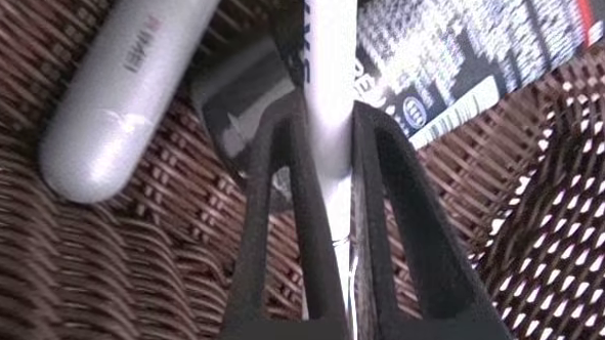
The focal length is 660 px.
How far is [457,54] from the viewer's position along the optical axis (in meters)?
0.170

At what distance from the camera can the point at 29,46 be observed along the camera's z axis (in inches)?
6.83

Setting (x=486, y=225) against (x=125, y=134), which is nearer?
(x=125, y=134)

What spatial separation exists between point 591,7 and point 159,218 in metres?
0.137

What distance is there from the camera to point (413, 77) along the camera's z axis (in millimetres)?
170

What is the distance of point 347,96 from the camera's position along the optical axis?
12.0cm

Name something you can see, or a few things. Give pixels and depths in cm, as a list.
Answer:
- grey handle [146, 37]: 16.1 cm

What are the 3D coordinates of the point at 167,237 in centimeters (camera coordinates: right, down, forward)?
(-4.2, 2.1, 20.5)

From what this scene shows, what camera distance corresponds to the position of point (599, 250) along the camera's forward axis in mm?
258

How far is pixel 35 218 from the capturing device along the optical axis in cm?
15.5

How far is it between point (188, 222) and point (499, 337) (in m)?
0.144

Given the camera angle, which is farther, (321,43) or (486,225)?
(486,225)

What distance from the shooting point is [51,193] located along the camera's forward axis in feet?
0.562

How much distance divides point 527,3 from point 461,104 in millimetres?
31

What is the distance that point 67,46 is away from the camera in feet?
0.587

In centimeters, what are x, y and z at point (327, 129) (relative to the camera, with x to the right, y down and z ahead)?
(0.4, -0.7, 12.1)

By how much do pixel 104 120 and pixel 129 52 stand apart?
0.018 m
